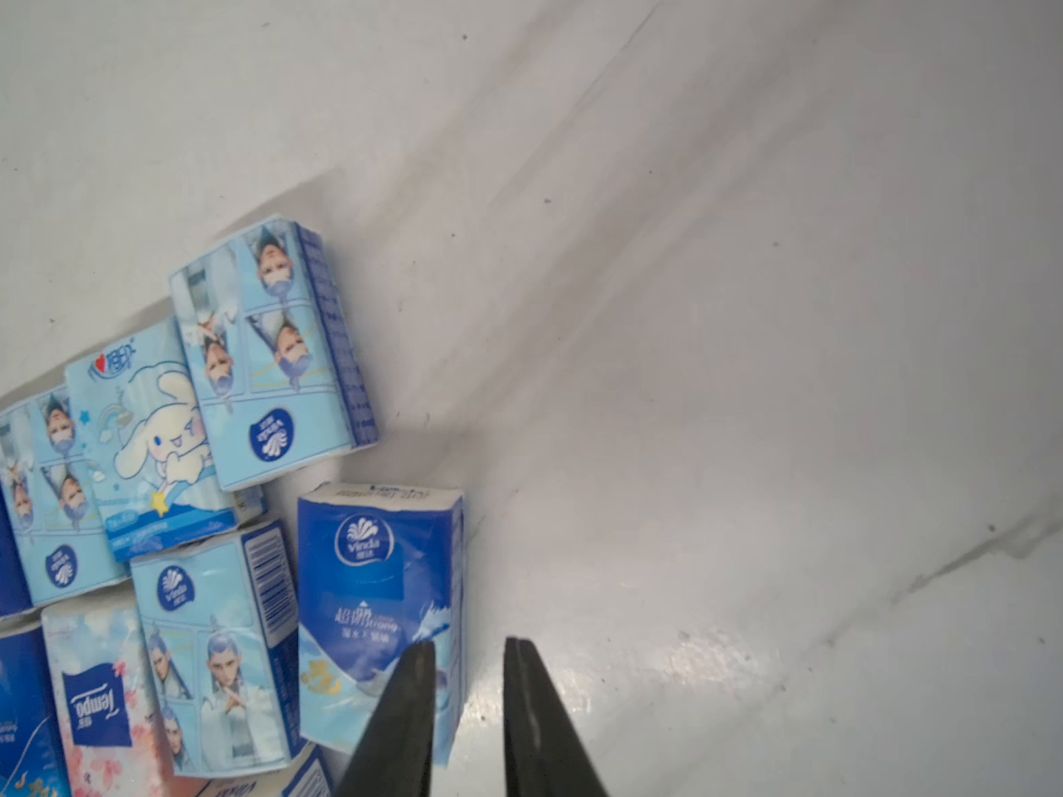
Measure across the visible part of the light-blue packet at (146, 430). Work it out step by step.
Physical size ≈ 7.2 cm
Edge pixels: (107, 344), (195, 539)
Apparent size = √((195 − 107)² + (539 − 344)²) = 214 px
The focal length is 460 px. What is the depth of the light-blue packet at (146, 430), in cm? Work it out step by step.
Depth = focal length × physical size / apparent size = 460 × 7.2 / 214 = 15.5 cm
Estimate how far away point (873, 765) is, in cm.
12.8
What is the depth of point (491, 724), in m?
0.158
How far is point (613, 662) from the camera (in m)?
0.146
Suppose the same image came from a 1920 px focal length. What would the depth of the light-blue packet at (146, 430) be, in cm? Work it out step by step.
Depth = focal length × physical size / apparent size = 1920 × 7.2 / 214 = 64.6 cm
